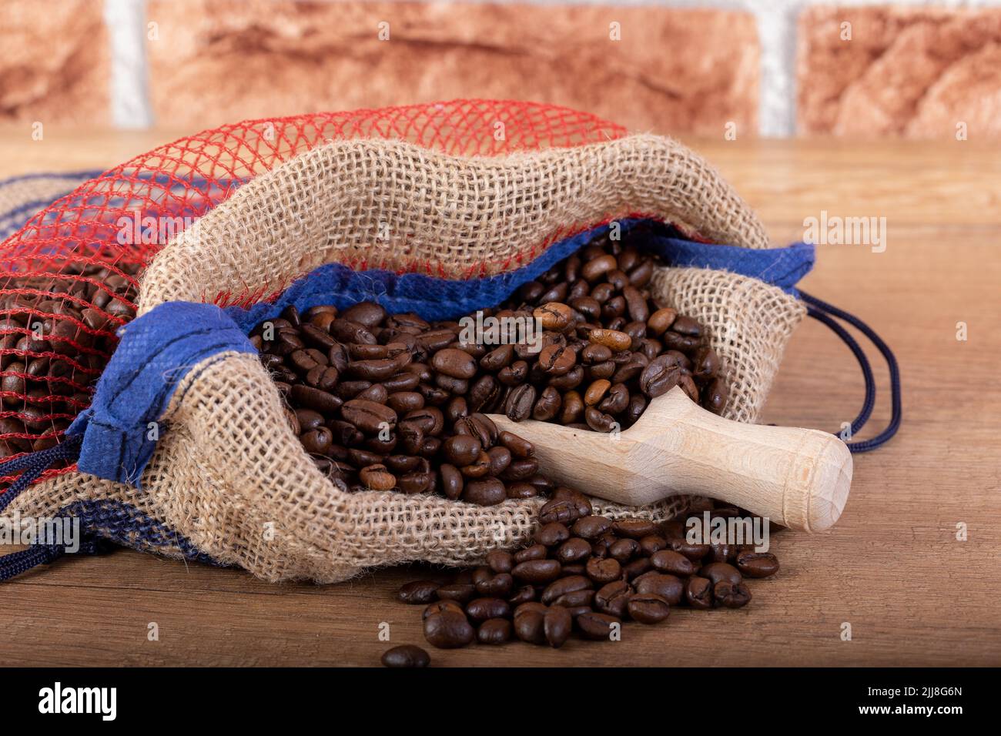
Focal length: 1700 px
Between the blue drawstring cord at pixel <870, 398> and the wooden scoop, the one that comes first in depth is the wooden scoop.
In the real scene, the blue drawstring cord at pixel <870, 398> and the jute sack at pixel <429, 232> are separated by 14 cm, point to point.
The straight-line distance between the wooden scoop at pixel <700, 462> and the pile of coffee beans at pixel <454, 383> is 6 cm.
